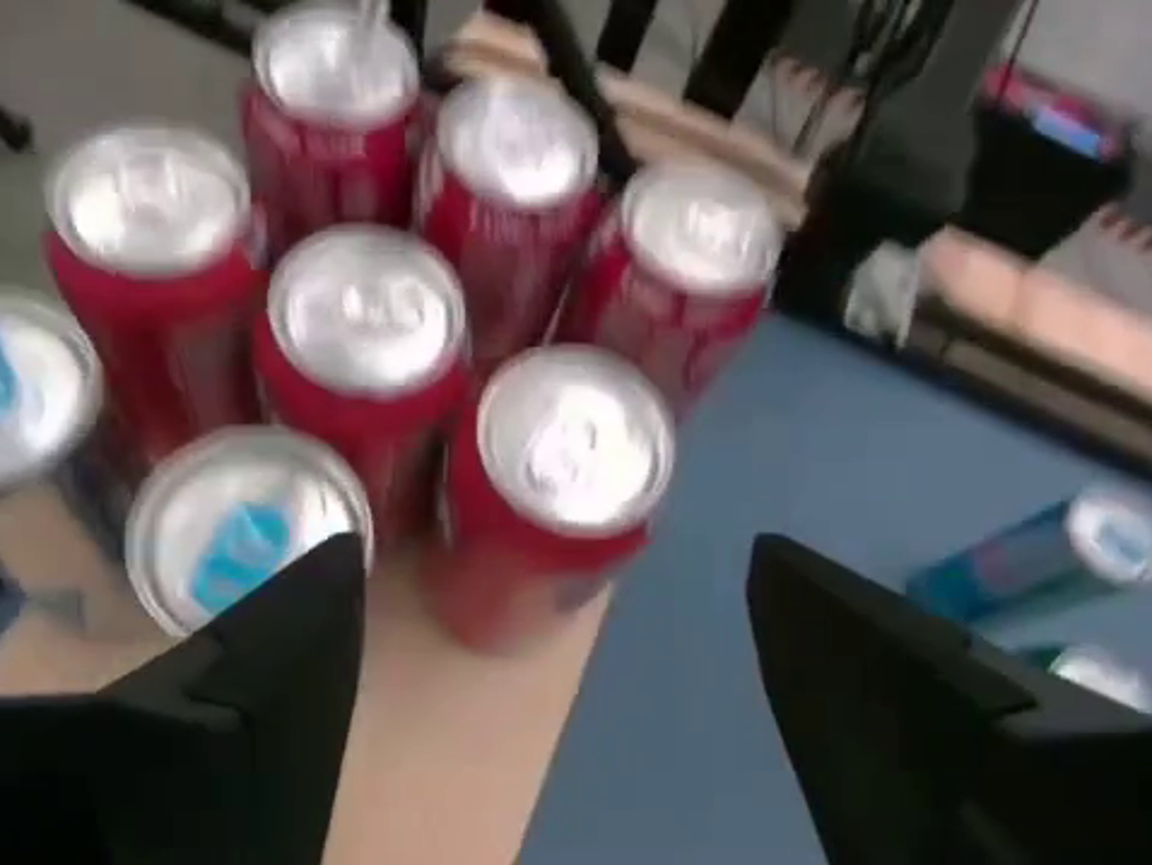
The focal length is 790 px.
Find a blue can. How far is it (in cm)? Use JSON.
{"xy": [1078, 552], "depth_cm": 39.6}
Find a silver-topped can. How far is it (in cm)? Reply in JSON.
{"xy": [254, 495], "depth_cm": 17.4}
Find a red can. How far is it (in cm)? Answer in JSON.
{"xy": [671, 287], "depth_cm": 24.6}
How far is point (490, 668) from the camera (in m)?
0.30
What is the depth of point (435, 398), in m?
0.21
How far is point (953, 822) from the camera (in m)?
0.07
